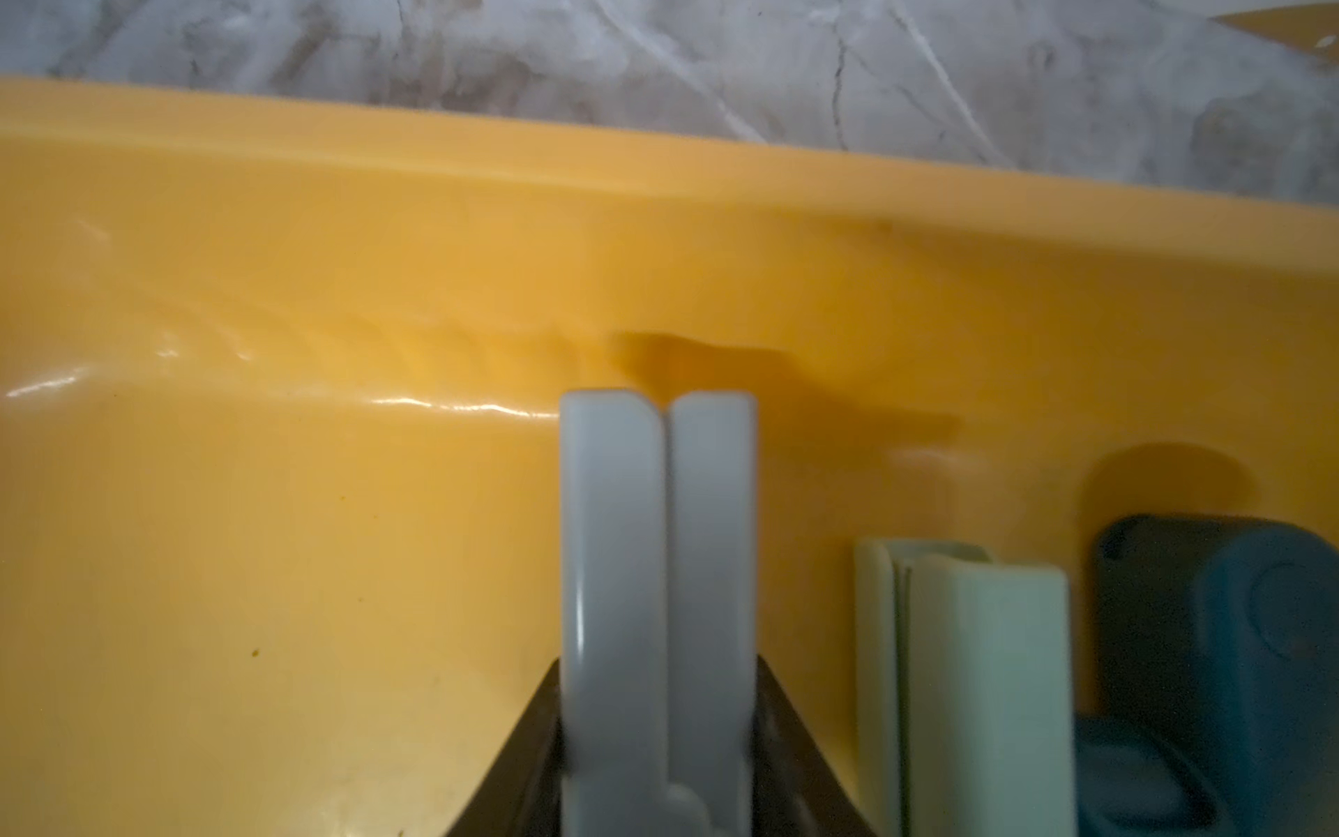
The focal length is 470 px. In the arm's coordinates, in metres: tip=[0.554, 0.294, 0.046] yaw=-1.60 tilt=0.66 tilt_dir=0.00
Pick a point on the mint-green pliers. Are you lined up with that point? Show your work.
Mint-green pliers: pixel (978, 689)
Going straight down, the gripper lands at: (663, 683)
Gap right in the picture: about 0.054 m
Gap up in the picture: about 0.005 m
Picture right, in the arm's axes = (cos(yaw), sin(yaw)) = (cos(-1.60), sin(-1.60)) = (-0.029, -1.000)
Picture up, in the arm's axes = (-sin(yaw), cos(yaw)) = (1.000, -0.029)
Move = gap right * picture right + gap up * picture up = 0.054 * (-0.029, -1.000) + 0.005 * (1.000, -0.029) = (0.003, -0.054) m
Goal = tip + move = (0.554, 0.294) + (0.003, -0.054) = (0.557, 0.240) m
Distance to move = sqrt(0.003^2 + (-0.054)^2) = 0.054 m
Lined up (within 0.02 m)? 0.054 >= 0.02, so no
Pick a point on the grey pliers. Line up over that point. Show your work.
Grey pliers: pixel (655, 544)
Going straight down, the gripper lands at: (663, 683)
Gap right in the picture: about -0.002 m
Gap up in the picture: about 0.028 m
Picture right, in the arm's axes = (cos(yaw), sin(yaw)) = (cos(-1.60), sin(-1.60)) = (-0.029, -1.000)
Picture up, in the arm's axes = (-sin(yaw), cos(yaw)) = (1.000, -0.029)
Move = gap right * picture right + gap up * picture up = -0.002 * (-0.029, -1.000) + 0.028 * (1.000, -0.029) = (0.028, 0.001) m
Goal = tip + move = (0.554, 0.294) + (0.028, 0.001) = (0.582, 0.295) m
Distance to move = sqrt(0.028^2 + 0.001^2) = 0.028 m
Lined up to begin with (within 0.02 m)? 0.028 >= 0.02, so no
